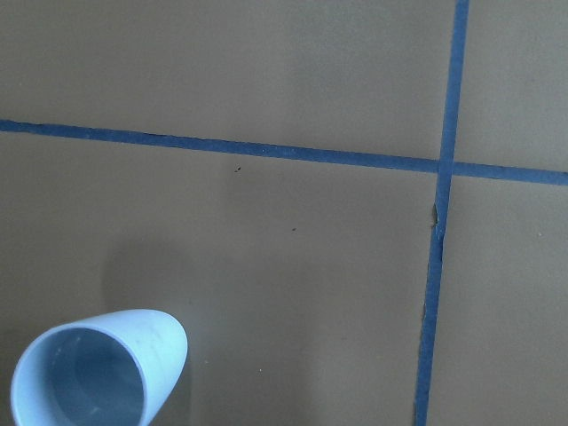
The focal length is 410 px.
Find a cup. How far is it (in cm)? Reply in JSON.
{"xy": [103, 370], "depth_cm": 29.5}
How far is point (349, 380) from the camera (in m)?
0.310
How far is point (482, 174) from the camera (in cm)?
30.9
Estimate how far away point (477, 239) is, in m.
0.307
